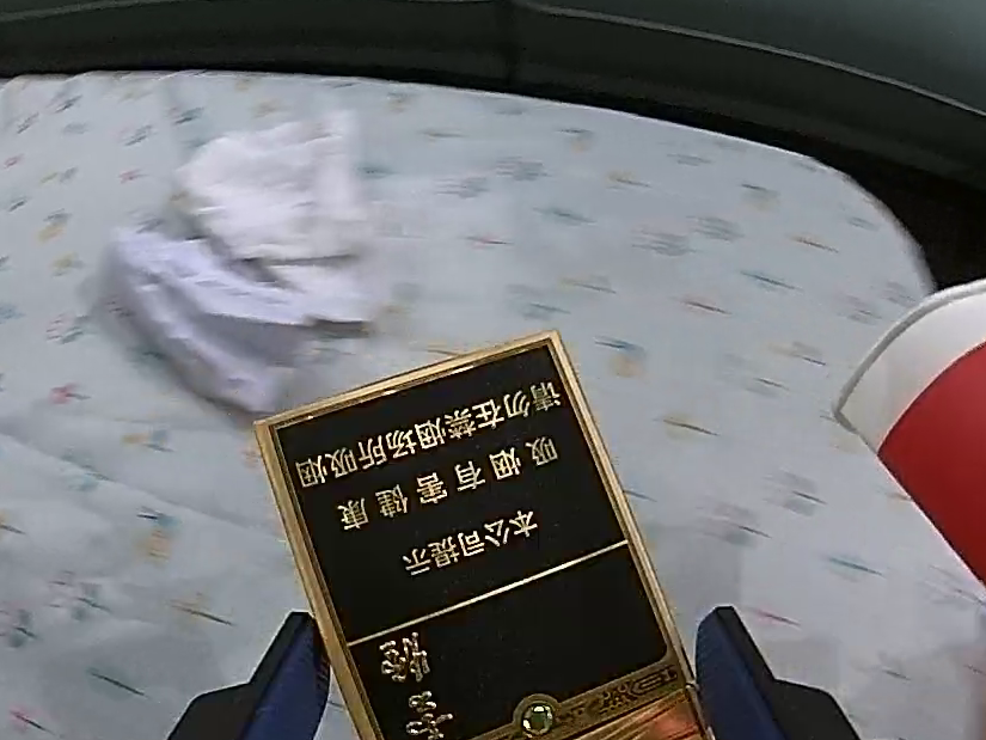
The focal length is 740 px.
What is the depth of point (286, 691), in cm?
9.6
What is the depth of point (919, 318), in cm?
15.8
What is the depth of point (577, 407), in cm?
12.3
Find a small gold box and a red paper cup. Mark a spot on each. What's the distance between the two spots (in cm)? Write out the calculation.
Small gold box: pixel (475, 566), depth ≈ 11.6 cm
Red paper cup: pixel (972, 398), depth ≈ 14.4 cm
Gap across the image ≈ 11.5 cm
Depth gap = 14.4 − 11.6 = 2.8 cm
Distance = √(gap across the image² + depth gap²) = √(11.5² + 2.8²) = 11.8 cm
